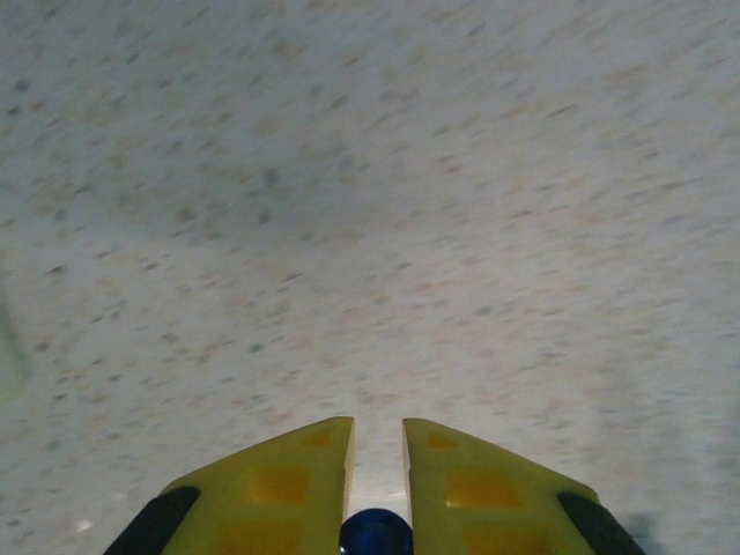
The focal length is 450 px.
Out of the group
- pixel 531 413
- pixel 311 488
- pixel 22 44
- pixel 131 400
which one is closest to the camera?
pixel 311 488

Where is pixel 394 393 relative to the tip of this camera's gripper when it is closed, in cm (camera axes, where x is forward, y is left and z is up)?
(5.6, -0.7, -0.4)

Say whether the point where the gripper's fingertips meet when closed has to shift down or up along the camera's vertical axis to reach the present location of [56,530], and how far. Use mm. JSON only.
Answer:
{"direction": "down", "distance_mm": 46}

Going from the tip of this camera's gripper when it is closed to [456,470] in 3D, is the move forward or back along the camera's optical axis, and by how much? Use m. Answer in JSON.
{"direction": "back", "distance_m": 0.024}

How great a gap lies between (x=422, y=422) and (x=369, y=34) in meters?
0.106

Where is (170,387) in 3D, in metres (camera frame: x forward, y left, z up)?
(0.138, 0.061, -0.034)

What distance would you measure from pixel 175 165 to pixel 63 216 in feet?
0.112

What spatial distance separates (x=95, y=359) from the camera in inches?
5.25

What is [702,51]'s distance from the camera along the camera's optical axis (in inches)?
5.64

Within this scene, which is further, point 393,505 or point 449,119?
point 393,505

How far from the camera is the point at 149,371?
0.447ft

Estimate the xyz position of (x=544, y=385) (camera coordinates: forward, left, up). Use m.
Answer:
(0.156, -0.061, -0.038)

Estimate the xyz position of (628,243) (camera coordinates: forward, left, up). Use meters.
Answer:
(0.151, -0.088, 0.011)

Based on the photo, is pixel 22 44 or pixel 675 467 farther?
pixel 675 467

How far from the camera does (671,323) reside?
15.9cm

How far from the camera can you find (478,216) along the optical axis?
142mm

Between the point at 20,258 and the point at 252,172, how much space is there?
0.069 m

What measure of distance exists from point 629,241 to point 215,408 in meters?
0.147

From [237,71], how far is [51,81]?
0.160 feet

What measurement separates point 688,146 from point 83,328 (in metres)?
0.200

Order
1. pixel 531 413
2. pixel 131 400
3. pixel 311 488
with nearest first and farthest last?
pixel 311 488 → pixel 131 400 → pixel 531 413

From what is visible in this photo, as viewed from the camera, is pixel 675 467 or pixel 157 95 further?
pixel 675 467

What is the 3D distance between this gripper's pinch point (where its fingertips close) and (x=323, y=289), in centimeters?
5.8

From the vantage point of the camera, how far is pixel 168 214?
12.9 cm

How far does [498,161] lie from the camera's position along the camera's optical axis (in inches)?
5.51

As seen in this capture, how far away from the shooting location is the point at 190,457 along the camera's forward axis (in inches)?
5.62

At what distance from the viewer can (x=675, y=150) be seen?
0.485 feet
